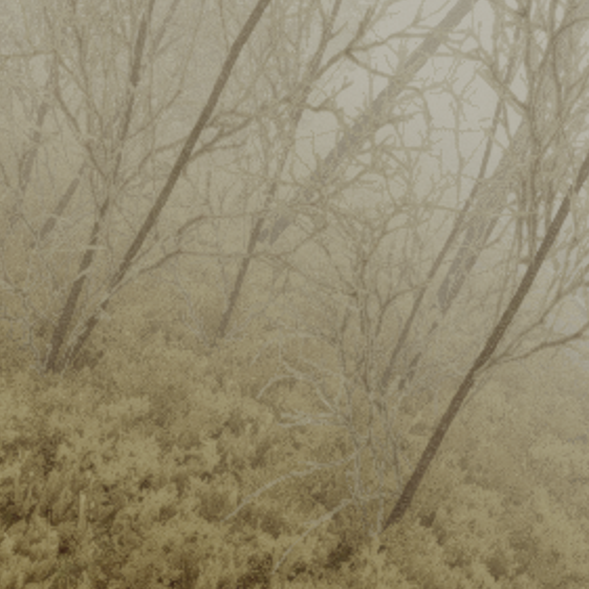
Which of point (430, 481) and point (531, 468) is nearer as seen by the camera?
point (430, 481)

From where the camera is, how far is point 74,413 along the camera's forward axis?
594 centimetres

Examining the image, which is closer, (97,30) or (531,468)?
(97,30)

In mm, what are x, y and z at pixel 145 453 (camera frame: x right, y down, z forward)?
(-1249, 1337, 5977)

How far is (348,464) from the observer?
732 cm

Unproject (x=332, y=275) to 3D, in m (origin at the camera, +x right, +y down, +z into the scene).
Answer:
(0.69, -0.37, 11.49)

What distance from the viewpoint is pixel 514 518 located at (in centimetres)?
742

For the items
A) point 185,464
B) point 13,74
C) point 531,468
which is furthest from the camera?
point 531,468

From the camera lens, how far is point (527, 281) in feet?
17.6

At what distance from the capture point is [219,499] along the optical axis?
6385 millimetres

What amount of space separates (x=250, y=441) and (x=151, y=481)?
134cm

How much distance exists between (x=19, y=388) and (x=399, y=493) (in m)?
3.45

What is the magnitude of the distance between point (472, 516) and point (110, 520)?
358cm

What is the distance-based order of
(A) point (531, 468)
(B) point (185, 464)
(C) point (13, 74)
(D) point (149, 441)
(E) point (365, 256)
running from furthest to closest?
(A) point (531, 468) > (C) point (13, 74) > (B) point (185, 464) > (D) point (149, 441) > (E) point (365, 256)

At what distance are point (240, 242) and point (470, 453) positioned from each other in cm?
519

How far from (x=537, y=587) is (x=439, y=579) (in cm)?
135

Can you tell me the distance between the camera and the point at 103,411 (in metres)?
6.56

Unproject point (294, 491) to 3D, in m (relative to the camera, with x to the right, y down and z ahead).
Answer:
(0.03, 1.76, 6.27)

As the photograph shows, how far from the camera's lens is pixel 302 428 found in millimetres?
7578

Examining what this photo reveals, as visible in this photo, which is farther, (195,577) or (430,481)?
(430,481)

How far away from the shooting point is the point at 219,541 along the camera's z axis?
5399 millimetres

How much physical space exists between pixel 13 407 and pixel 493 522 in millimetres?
4795

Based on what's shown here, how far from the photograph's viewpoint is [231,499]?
625cm
